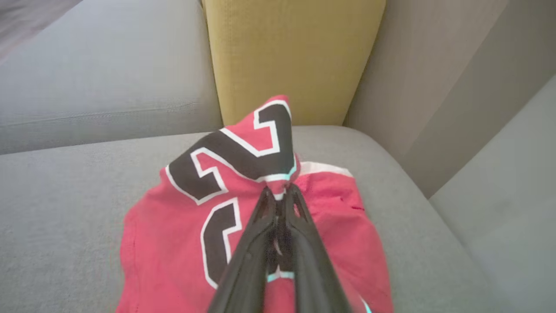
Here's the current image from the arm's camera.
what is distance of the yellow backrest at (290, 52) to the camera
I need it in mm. 374
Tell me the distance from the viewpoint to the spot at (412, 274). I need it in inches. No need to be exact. 9
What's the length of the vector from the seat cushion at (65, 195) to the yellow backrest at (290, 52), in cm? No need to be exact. 39
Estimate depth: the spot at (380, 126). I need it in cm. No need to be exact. 47
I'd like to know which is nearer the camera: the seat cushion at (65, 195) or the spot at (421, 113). seat cushion at (65, 195)
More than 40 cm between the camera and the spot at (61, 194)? no
